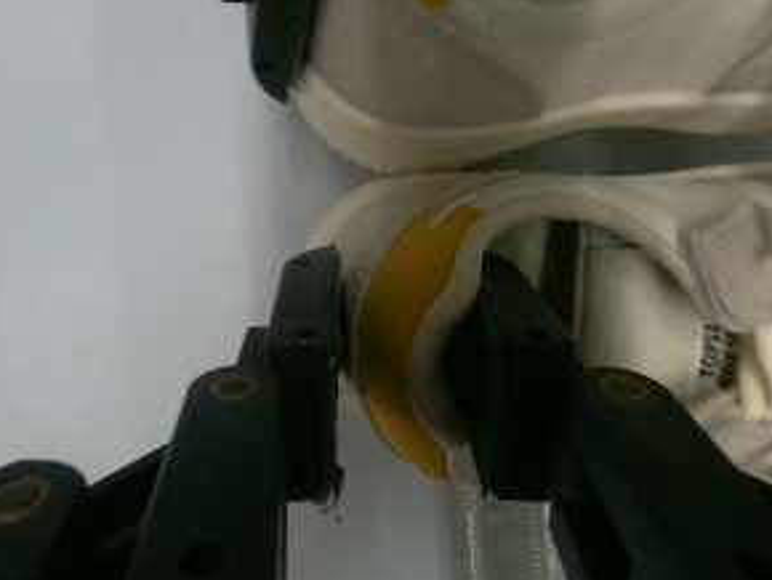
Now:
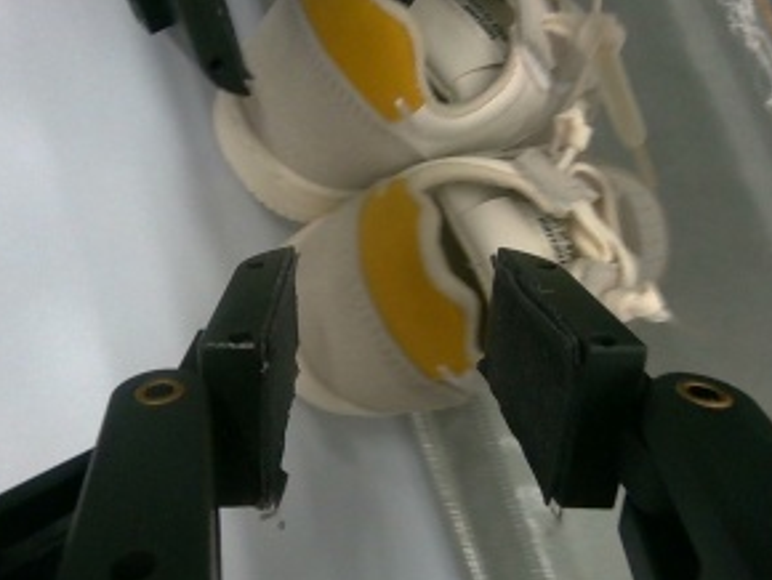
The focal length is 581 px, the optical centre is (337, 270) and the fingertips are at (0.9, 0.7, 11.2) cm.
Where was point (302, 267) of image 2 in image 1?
[346, 263]
